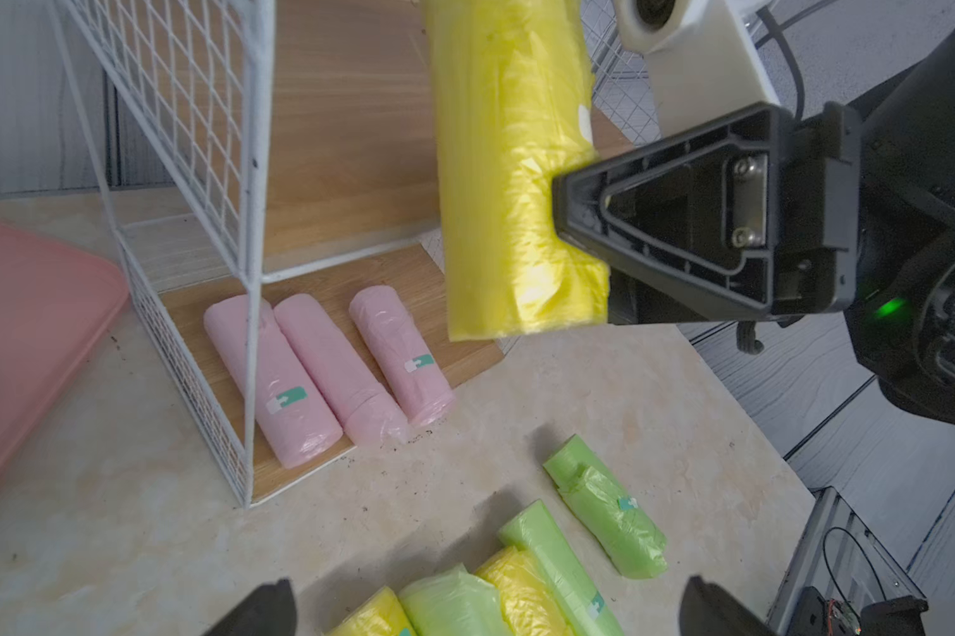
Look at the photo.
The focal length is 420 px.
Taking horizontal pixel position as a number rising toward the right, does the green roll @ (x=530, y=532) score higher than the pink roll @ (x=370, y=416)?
yes
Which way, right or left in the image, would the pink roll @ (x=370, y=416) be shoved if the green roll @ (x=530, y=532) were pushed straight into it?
left
